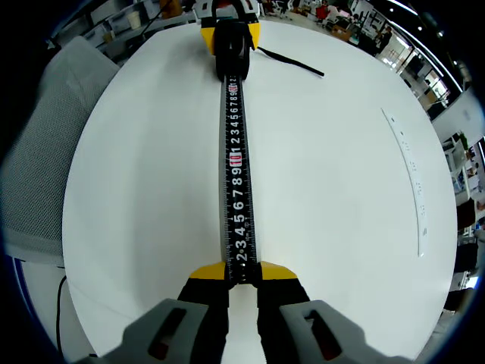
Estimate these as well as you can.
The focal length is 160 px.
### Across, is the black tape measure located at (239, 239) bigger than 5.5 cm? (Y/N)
N

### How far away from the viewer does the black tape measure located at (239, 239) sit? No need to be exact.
12 cm

